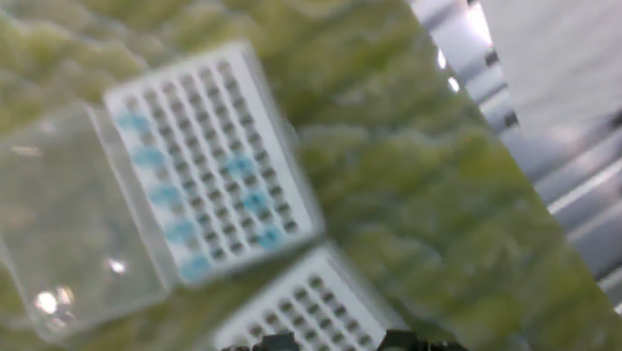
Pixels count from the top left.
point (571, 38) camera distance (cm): 35.3
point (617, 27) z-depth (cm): 35.1
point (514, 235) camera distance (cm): 36.1
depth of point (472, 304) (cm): 36.5
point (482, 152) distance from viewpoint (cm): 36.0
